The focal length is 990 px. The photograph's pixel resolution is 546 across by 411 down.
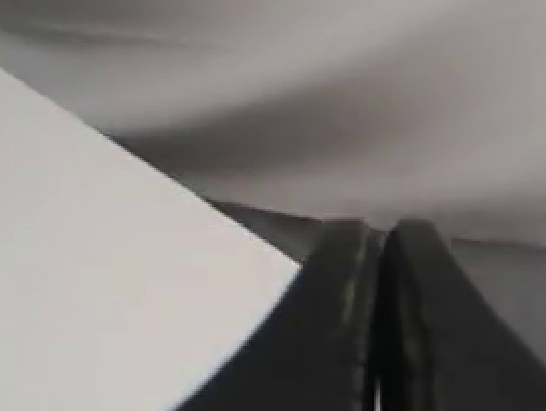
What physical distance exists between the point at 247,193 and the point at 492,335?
102.0 cm

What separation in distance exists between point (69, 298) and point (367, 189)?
388 mm

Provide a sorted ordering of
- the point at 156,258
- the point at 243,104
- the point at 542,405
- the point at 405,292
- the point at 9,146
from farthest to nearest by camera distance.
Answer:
the point at 243,104
the point at 9,146
the point at 156,258
the point at 405,292
the point at 542,405

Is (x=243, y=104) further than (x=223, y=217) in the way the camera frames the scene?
Yes

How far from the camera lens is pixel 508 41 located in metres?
0.88

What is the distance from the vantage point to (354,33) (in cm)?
95.2

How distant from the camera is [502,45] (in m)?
0.89

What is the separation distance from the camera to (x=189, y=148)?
1118mm

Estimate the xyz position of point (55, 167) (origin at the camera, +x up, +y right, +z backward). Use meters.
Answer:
(0.034, -0.184, -0.877)

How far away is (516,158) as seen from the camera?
930 millimetres

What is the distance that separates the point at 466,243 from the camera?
39.80 inches

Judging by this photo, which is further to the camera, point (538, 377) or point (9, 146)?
point (9, 146)

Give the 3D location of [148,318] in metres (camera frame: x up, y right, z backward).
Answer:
(-0.077, -0.085, -0.726)

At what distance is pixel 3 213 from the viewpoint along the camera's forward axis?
80.4 centimetres

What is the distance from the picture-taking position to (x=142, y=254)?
79.0cm

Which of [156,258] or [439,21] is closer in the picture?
[156,258]

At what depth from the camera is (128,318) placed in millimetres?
722

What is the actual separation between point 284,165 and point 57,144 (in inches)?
10.01

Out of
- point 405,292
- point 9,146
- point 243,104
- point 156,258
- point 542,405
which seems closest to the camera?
point 542,405

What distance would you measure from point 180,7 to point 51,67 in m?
0.21

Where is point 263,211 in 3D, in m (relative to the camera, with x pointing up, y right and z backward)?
(-0.006, -0.010, -1.111)

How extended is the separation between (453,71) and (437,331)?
2.815ft

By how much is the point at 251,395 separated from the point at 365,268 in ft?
0.09
